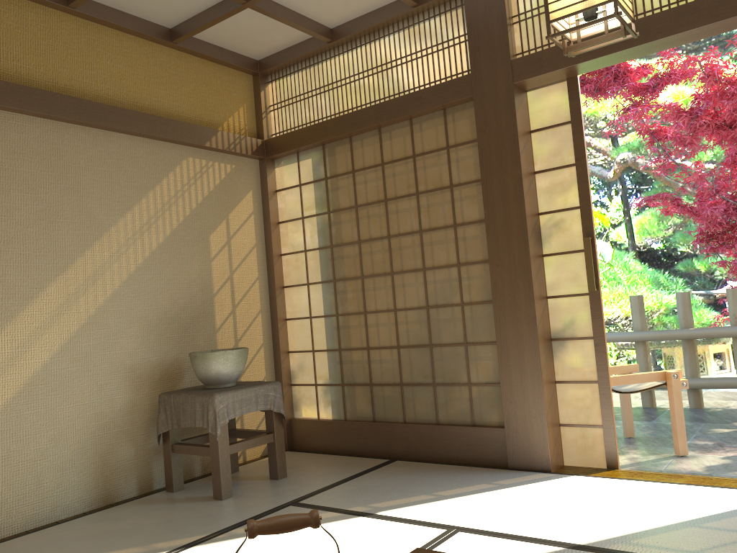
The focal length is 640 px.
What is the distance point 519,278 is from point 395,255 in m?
0.94

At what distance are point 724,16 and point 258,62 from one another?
3.21m

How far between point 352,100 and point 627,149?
6044 millimetres

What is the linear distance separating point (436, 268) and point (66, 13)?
271 centimetres

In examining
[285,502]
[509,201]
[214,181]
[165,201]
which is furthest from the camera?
[214,181]

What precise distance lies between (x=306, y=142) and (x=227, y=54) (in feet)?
2.92

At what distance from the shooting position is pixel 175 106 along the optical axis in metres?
4.37

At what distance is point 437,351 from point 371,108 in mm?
1680

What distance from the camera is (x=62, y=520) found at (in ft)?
11.3

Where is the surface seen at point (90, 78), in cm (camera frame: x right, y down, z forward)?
(-169, -120, 387)

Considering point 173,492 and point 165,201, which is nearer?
point 173,492

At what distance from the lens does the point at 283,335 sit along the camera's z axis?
4.87 metres

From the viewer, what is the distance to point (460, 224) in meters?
4.00

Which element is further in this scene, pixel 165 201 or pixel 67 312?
pixel 165 201

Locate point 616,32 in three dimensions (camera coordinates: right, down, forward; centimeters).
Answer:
(80, -78, 205)

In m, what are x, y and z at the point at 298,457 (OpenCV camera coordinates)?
(-0.49, 1.27, 4.48)

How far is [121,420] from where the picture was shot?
12.5 feet

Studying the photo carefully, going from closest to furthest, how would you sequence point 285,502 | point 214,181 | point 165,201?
point 285,502 → point 165,201 → point 214,181

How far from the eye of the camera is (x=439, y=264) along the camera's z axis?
4099mm

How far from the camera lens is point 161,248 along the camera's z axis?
4.16m

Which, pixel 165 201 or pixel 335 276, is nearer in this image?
pixel 165 201

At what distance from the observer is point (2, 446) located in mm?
3272

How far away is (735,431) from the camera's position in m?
4.62
